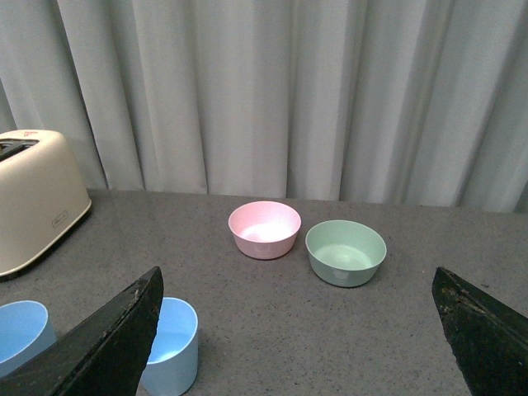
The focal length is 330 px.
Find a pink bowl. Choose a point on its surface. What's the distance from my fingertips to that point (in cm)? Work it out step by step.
Where the fingertips would meet: pixel (290, 275), depth ≈ 10.0 cm
Pink bowl: pixel (265, 227), depth ≈ 59.6 cm
Forward = object depth − fingertip depth = 59.6 − 10.0 = 49.6 cm
Right of the fingertips ≈ -0.7 cm
Down from the fingertips ≈ 2.3 cm
Distance = √(forward² + right² + down²) = √(49.6² + (-0.7)² + 2.3²) = 49.7 cm
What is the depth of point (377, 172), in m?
0.68
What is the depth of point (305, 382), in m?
0.35
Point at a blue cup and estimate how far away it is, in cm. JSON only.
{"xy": [26, 329], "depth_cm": 35.6}
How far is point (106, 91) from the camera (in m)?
0.60
